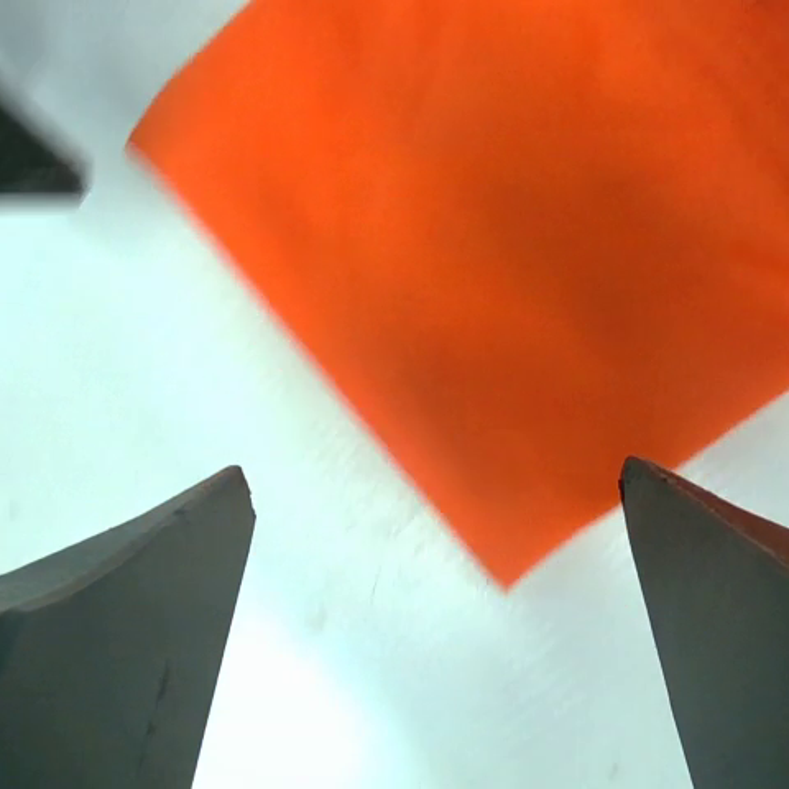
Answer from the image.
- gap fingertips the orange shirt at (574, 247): 12cm.
